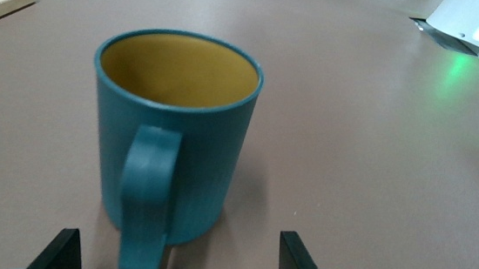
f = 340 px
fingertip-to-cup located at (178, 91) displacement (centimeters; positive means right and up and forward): [-0.5, +6.9, +4.8]
